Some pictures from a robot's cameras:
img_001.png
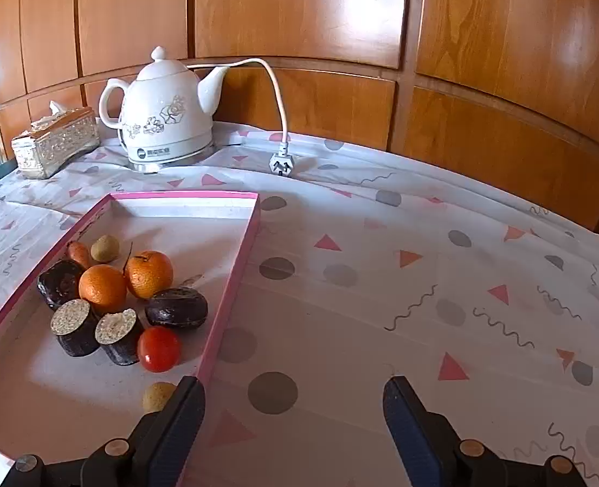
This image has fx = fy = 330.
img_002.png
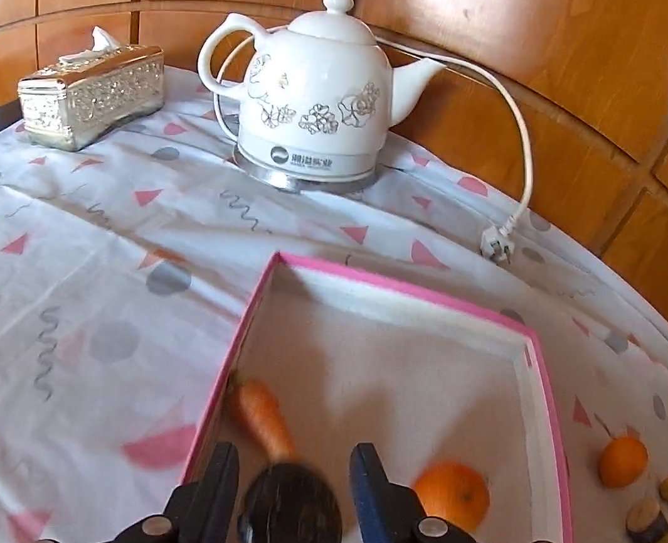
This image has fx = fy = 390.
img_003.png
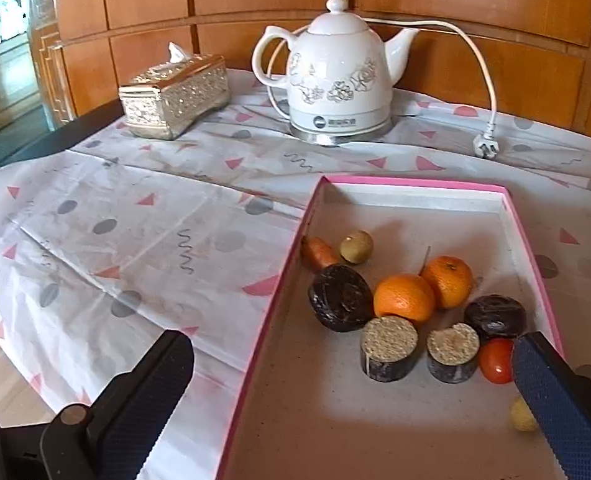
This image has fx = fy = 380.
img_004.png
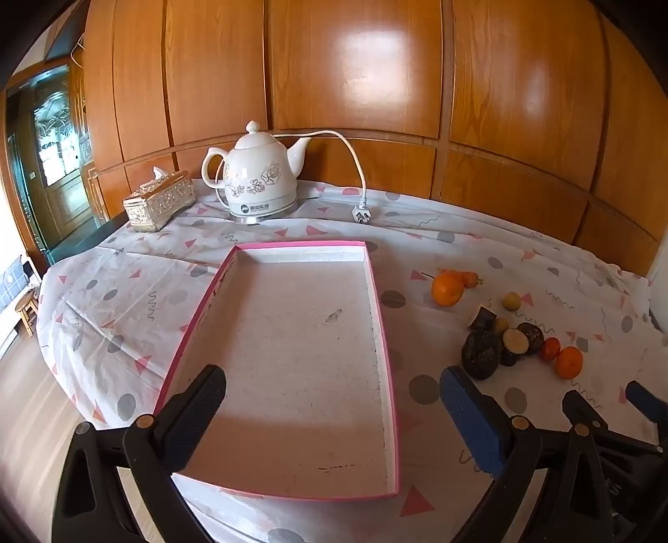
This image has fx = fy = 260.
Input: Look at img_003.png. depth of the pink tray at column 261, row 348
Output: 22.9 cm or so.
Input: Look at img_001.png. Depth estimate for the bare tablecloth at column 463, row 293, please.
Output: It's roughly 28.4 cm from the lens.
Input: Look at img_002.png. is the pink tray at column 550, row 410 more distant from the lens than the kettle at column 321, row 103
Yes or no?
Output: No.
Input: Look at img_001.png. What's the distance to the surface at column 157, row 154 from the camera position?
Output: That's 46.7 cm.
